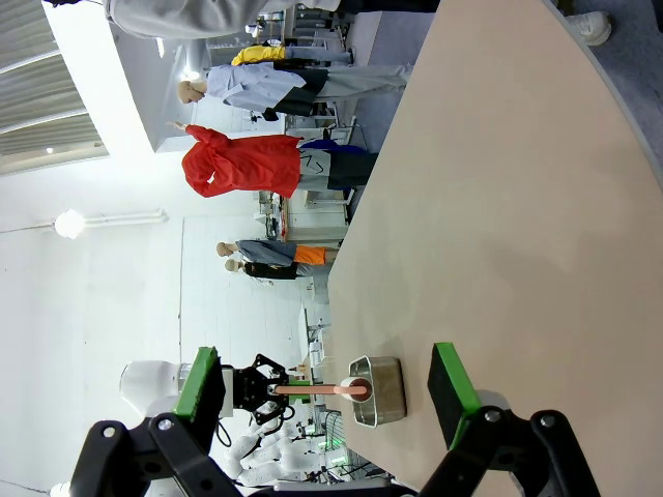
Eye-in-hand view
> Camera distance of the point at (x=154, y=311)?
A) 705 mm B) 5232 mm C) 2682 mm D) 1375 mm
B
> Camera distance of the point at (x=510, y=101)?
A) 439 mm B) 295 mm
B
> Camera distance of the point at (x=160, y=382)?
A) 427 mm B) 855 mm C) 302 mm D) 604 mm
D
> Camera distance of the point at (x=519, y=304)?
A) 574 mm B) 304 mm
B
> Camera distance of the point at (x=471, y=202)?
A) 380 mm B) 793 mm
A
> Camera distance of the point at (x=164, y=228)?
A) 1584 mm B) 2982 mm C) 5614 mm D) 10571 mm
C
